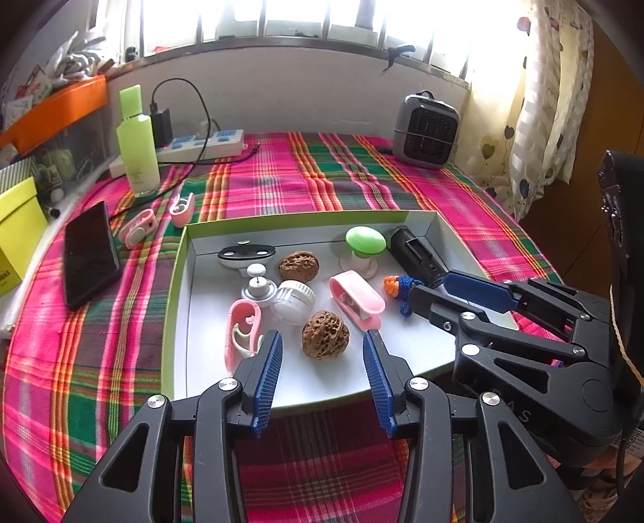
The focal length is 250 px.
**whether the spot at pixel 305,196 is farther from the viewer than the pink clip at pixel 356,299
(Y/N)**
Y

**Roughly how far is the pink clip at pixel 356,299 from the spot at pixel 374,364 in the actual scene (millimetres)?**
around 69 millimetres

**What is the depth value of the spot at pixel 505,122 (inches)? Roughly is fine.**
around 18 inches

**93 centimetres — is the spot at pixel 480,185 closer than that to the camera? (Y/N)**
Y

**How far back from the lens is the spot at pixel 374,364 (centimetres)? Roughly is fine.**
around 9 centimetres

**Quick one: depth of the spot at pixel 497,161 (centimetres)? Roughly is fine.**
around 55 centimetres

